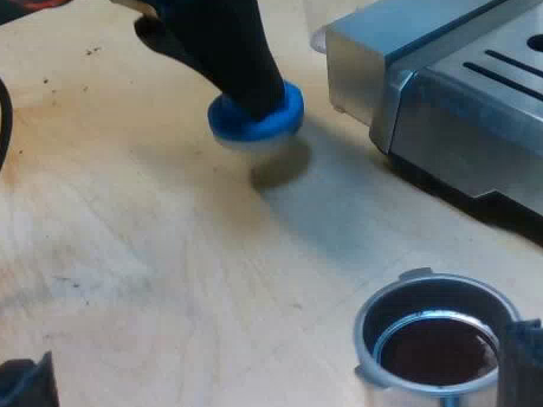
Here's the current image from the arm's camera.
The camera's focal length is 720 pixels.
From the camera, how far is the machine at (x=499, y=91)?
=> 335 millimetres
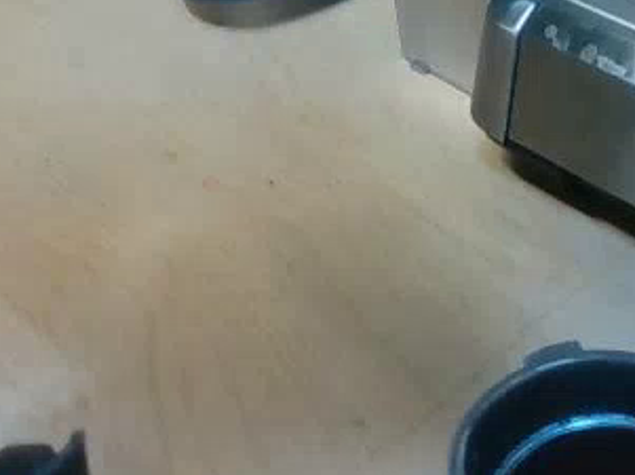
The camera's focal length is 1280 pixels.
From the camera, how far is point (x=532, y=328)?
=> 344 millimetres
